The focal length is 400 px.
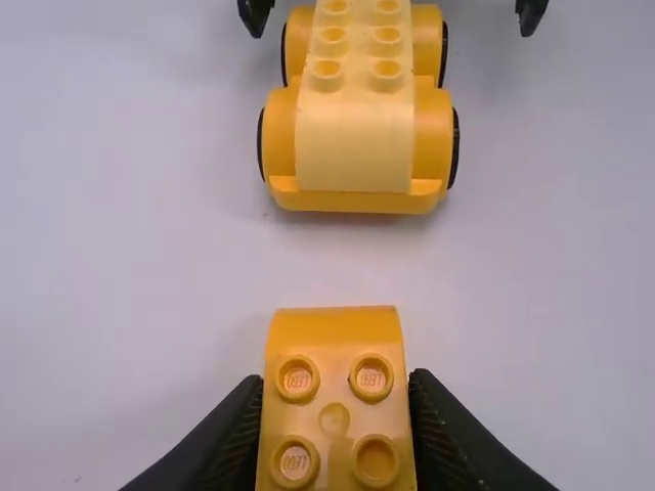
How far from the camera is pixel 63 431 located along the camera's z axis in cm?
10.4

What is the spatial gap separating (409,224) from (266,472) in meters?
0.09

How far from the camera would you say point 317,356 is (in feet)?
0.29

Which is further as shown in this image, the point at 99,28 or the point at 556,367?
the point at 99,28

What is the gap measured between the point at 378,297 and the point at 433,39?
9.0cm

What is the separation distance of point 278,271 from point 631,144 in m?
0.14

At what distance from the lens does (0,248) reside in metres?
0.14

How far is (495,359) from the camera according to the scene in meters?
0.11

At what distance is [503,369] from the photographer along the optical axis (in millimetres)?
108

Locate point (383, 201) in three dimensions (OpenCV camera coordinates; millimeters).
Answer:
(14, -14, 116)

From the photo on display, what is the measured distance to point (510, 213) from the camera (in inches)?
5.25

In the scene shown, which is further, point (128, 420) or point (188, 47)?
point (188, 47)

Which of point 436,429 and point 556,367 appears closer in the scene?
point 436,429

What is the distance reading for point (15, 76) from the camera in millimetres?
185

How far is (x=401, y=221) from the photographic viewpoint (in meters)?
0.13

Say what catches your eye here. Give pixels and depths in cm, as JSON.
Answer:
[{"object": "curved yellow block", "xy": [332, 338], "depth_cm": 9.2}]

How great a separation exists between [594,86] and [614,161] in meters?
0.04

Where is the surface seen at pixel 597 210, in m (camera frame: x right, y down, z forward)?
(0.087, -0.013, 0.133)
